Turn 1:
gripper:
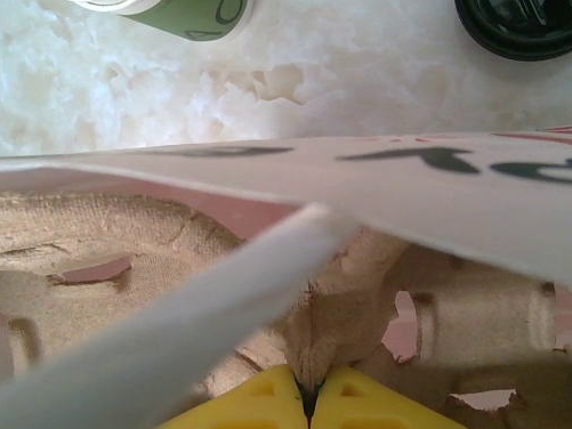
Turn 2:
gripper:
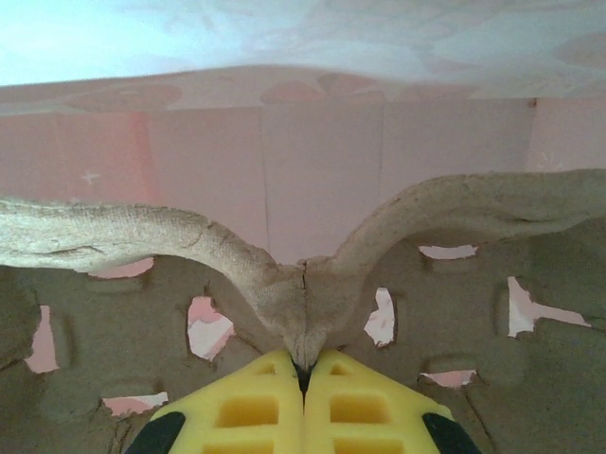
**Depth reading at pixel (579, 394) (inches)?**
4.4

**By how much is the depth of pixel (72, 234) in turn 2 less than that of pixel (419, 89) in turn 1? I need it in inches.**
8.1

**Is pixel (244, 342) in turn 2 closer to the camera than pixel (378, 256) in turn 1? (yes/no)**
No

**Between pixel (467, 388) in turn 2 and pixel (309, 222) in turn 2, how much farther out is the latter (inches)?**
3.7

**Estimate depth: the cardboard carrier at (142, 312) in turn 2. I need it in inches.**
4.6

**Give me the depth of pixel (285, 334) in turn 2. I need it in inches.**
3.6

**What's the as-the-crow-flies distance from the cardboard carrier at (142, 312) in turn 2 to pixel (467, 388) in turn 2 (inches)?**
4.3

